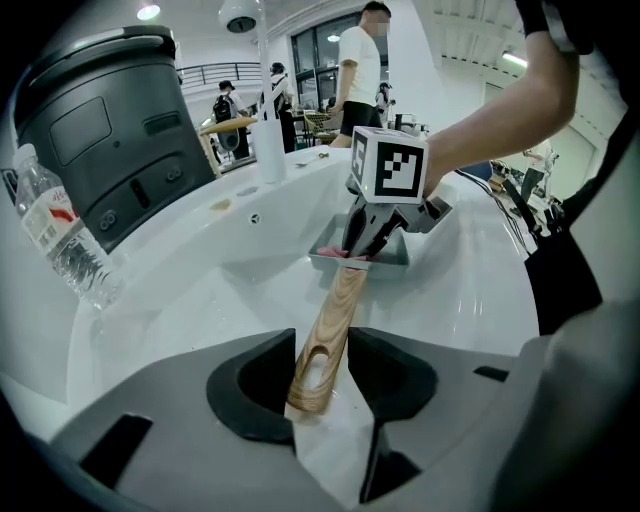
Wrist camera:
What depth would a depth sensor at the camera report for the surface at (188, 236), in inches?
about 6.8 inches
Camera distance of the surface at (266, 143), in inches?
about 9.0 inches
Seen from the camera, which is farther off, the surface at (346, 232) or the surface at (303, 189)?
the surface at (303, 189)
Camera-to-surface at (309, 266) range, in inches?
about 12.0 inches
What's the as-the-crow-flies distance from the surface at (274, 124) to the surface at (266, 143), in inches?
about 1.5 inches
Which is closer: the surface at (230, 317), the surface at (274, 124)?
the surface at (230, 317)
